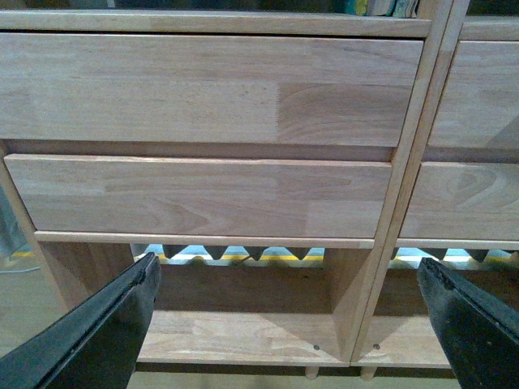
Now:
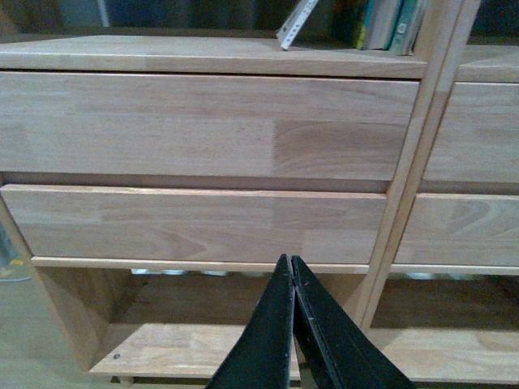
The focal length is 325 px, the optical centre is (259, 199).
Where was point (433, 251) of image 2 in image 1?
[439, 224]
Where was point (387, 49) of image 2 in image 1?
[390, 14]
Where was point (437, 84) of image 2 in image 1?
[441, 43]
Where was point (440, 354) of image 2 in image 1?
hidden
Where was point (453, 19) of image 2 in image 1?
out of view
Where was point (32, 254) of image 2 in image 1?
[35, 228]
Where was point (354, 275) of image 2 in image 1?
[359, 252]
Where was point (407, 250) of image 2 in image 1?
[413, 222]
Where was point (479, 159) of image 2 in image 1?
[485, 123]
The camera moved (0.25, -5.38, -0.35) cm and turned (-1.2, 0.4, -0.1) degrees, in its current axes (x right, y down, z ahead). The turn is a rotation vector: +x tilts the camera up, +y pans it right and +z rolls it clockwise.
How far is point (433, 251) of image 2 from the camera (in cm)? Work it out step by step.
Same point in image 1: (439, 224)
Lens distortion: small
Without the rotation = (439, 224) rotated by (1.2, -0.4, 0.1) degrees = (436, 217)
Parallax in y = 217 - 251 = -34 px
Pixels from centre = 217 - 199 = 18 px
Depth = (focal length · move down - pixels from centre · move ahead) / parallax = (325 · (-5.38) - 18 · (-0.35)) / (-34) = (-1748.5 - (-6.3)) / (-34) = -1742.2 / (-34) = 51.2 cm
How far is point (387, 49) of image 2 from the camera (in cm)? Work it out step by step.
Same point in image 1: (390, 14)
Lens distortion: small
Without the rotation = (390, 14) rotated by (1.2, -0.4, 0.1) degrees = (389, 6)
Parallax in y = 6 - 49 = -43 px
Pixels from centre = 6 - 199 = -193 px
Depth = (focal length · move down - pixels from centre · move ahead) / parallax = (325 · (-5.38) - (-193) · (-0.35)) / (-43) = (-1748.5 - 67.55) / (-43) = -1816.05 / (-43) = 42.2 cm
